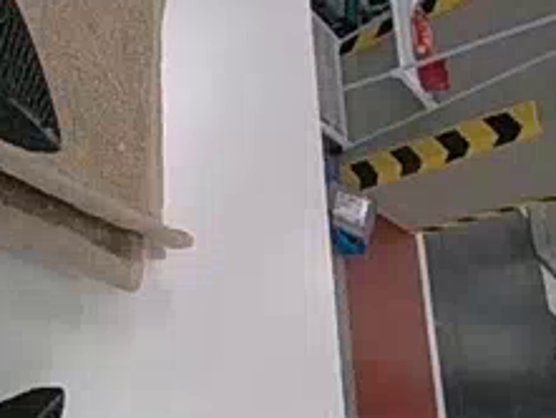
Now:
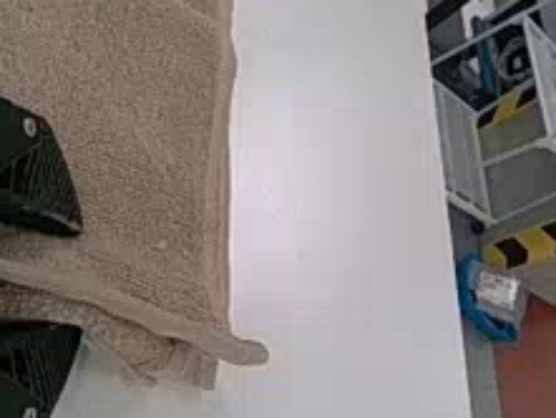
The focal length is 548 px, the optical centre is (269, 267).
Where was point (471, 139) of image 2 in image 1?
[333, 66]
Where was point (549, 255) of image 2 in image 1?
[395, 178]
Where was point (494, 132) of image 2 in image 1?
[354, 59]
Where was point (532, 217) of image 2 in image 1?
[382, 142]
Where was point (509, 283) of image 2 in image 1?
[361, 202]
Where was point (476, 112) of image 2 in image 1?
[339, 39]
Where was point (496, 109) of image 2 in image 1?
[357, 38]
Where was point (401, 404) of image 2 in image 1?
[285, 251]
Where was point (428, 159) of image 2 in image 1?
[307, 65]
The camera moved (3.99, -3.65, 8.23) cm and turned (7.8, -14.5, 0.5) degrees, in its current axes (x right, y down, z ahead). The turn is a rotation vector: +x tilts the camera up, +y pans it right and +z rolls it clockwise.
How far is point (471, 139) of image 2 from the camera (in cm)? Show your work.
Match in image 1: (333, 66)
Lens distortion: small
Without the rotation = (333, 66) rotated by (-7.8, 14.5, -0.5) degrees = (474, 137)
Shift in x = 474 - 471 = 3 px, too small to triangulate
Depth ≈ 225.2 cm
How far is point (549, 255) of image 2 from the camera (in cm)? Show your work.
Match in image 1: (395, 178)
Lens distortion: small
Without the rotation = (395, 178) rotated by (-7.8, 14.5, -0.5) degrees = (550, 247)
Shift in y = 247 - 255 = -8 px, too small to triangulate
Depth ≈ 201.2 cm
